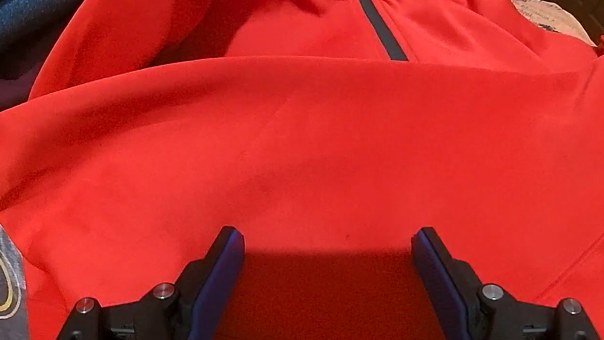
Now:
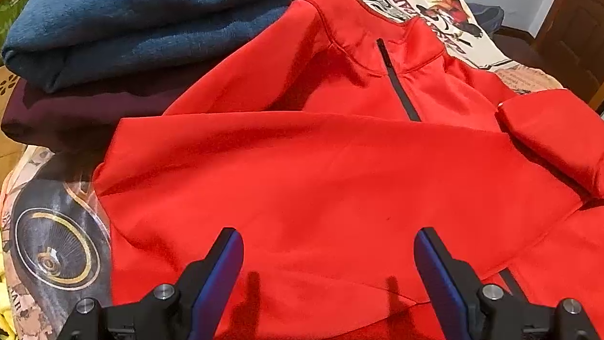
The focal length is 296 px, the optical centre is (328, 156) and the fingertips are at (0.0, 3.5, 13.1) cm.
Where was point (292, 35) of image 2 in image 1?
out of view
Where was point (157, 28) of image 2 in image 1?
out of view
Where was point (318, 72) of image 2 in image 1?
out of view
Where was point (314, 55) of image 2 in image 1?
out of view
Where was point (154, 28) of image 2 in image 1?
out of view
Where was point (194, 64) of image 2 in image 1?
[58, 21]
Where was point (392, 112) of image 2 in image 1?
[363, 49]
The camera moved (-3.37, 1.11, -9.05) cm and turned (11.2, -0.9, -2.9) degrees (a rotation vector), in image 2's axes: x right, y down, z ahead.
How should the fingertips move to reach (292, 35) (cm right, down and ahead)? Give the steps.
Match in image 1: out of view, so can't triangulate
Depth by eye: about 19.8 cm
Right of the camera: about -2.6 cm
Down from the camera: about -8.6 cm
Offset = (right, down, depth) - fingertips = (-2.6, -8.6, 19.8) - (0.0, 3.5, 13.1) = (-2.6, -12.1, 6.7) cm
Is that point where the fingertips would close? no
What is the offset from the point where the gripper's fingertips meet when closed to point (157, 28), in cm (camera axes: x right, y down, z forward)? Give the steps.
Match in image 1: out of view, so can't triangulate
Depth by eye: about 16.4 cm
Right of the camera: about -11.8 cm
Down from the camera: about -8.8 cm
Offset = (right, down, depth) - fingertips = (-11.8, -8.8, 16.4) - (0.0, 3.5, 13.1) = (-11.8, -12.3, 3.3) cm
Is that point where the fingertips would close? no
